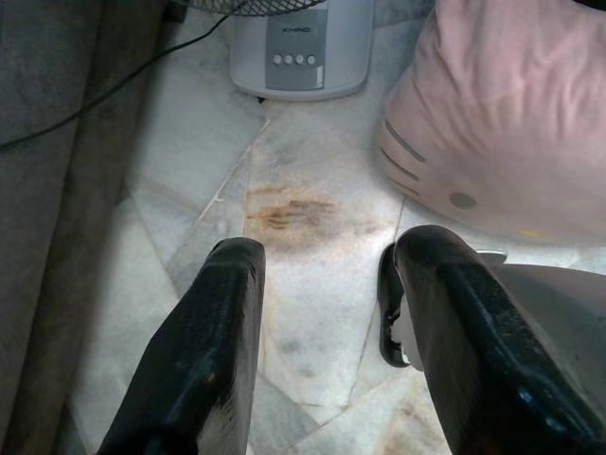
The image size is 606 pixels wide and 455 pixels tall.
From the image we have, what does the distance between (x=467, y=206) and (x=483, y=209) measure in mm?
20

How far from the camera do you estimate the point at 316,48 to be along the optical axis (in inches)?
23.11

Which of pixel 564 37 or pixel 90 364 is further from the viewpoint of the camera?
pixel 90 364

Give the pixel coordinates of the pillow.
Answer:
[511,114]

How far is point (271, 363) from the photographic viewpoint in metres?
0.641

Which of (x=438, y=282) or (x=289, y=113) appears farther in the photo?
(x=289, y=113)

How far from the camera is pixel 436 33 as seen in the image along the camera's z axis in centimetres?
36.6

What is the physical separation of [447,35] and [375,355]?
46.7 cm

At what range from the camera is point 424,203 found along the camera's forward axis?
569 millimetres

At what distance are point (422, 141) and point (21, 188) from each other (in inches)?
16.79

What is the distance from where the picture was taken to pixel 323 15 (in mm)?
580

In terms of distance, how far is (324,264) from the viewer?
0.628m

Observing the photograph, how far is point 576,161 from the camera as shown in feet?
1.149

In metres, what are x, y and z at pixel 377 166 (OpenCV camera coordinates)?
(0.112, -0.094, 0.623)

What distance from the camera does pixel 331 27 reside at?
58.0 cm

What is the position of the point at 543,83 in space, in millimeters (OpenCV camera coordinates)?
(197, -118, 323)

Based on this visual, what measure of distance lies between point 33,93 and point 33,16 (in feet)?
0.216

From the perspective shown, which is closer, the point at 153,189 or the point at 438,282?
the point at 438,282
